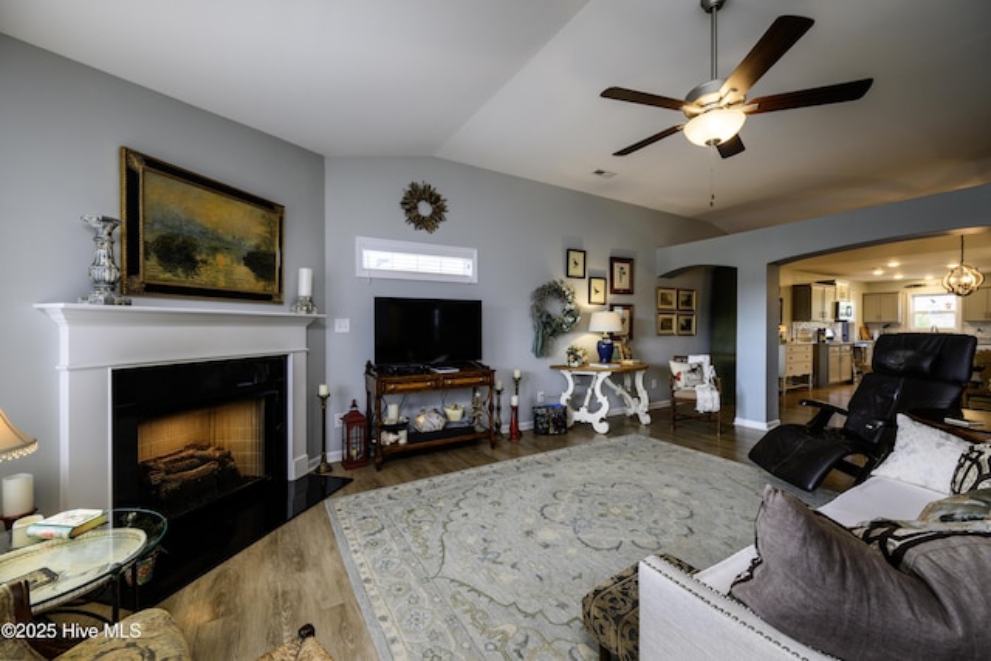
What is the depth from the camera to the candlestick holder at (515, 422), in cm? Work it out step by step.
Opposite edges: (515, 399), (515, 440)
Real span parallel to the image plane ~ 42.9 cm
Span in the image = 440 - 399 = 41 px
Focal length ~ 390 px
Distance from the camera = focal length * real span / span in the image = 390 * 42.9 / 41 = 408.1 cm
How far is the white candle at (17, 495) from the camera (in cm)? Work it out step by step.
Opposite edges: (17, 473), (17, 517)
Real span parallel to the image plane ~ 18.2 cm
Span in the image = 517 - 473 = 44 px
Distance from the camera = focal length * real span / span in the image = 390 * 18.2 / 44 = 161.3 cm
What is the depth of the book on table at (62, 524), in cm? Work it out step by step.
Opposite edges: (26, 534), (108, 514)
Real span parallel to the image plane ~ 31.0 cm
Span in the image = sqrt((108 - 26)**2 + (534 - 514)**2) = 84 px
Distance from the camera = focal length * real span / span in the image = 390 * 31.0 / 84 = 143.9 cm
